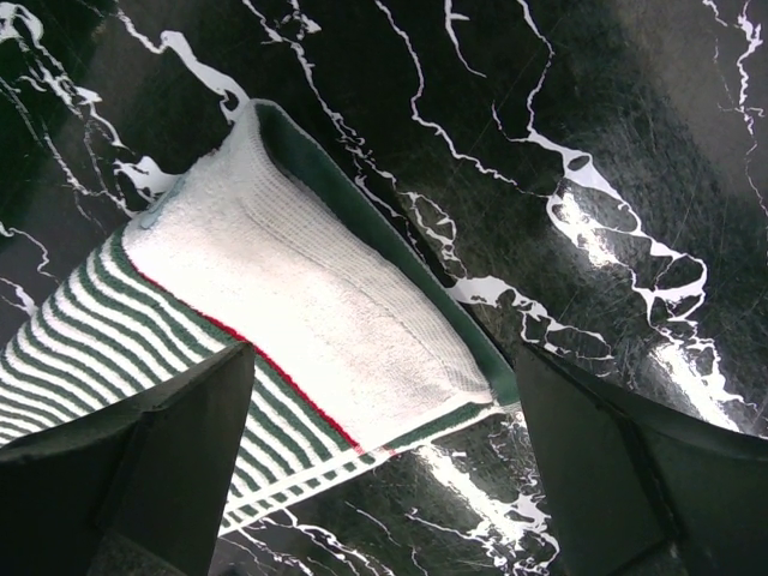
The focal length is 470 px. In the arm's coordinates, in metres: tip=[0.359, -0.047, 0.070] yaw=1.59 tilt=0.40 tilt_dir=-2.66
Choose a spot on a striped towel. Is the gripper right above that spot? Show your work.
Striped towel: at (375, 366)
Spot straight below the gripper: (404, 291)
Gap right in the picture ≈ -0.015 m
Gap up in the picture ≈ -0.048 m
Picture right, in the arm's axes = (cos(yaw), sin(yaw)) = (cos(1.59), sin(1.59)) = (-0.019, 1.000)
Picture up, in the arm's axes = (-sin(yaw), cos(yaw)) = (-1.000, -0.019)
Move = gap right * picture right + gap up * picture up = -0.015 * (-0.019, 1.000) + (-0.048) * (-1.000, -0.019) = (0.048, -0.014) m
Target = tip + move = (0.359, -0.047) + (0.048, -0.014) = (0.407, -0.061) m
Distance to move = sqrt(0.048^2 + (-0.014)^2) = 0.050 m
Lined up (within 0.02 m)? 0.050 >= 0.02, so no
